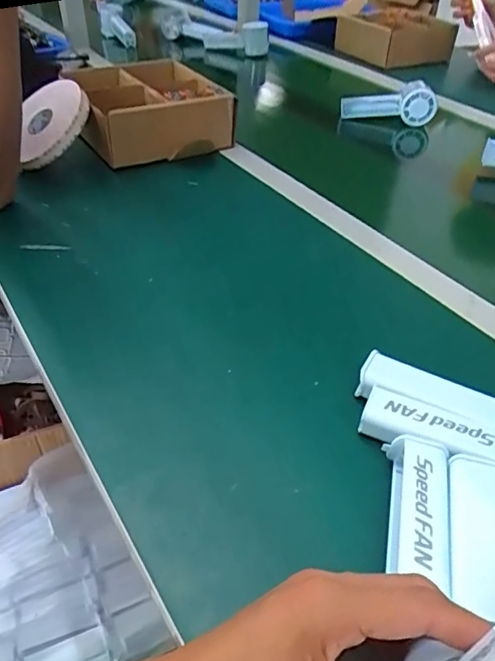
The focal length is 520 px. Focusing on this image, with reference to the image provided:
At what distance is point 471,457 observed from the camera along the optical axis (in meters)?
0.340

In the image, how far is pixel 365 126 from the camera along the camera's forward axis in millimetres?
913

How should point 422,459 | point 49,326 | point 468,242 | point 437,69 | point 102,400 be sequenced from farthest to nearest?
1. point 468,242
2. point 437,69
3. point 102,400
4. point 49,326
5. point 422,459

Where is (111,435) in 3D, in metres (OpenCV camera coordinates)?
(-0.267, 0.206, 1.022)

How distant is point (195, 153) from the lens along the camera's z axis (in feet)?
2.440

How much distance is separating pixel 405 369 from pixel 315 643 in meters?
0.234

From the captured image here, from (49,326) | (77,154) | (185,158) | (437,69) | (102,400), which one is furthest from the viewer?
(437,69)

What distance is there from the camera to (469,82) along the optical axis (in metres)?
1.222

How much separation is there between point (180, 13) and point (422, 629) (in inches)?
56.16

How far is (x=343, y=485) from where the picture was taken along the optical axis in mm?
918

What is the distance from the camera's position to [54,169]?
26.14 inches

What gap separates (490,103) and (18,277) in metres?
1.147

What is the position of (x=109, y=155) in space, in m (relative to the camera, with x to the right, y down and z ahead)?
(-0.210, -0.267, 0.793)

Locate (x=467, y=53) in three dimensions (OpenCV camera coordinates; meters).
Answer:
(0.500, -0.630, 1.183)

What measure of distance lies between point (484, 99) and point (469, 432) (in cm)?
116.0

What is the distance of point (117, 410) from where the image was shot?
994 millimetres

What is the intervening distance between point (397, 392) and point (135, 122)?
51.0 centimetres

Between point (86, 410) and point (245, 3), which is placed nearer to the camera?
point (86, 410)

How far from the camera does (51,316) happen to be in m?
0.810

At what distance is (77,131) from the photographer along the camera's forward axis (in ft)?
2.328

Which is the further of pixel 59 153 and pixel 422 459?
pixel 59 153

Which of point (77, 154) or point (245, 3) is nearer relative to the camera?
point (77, 154)
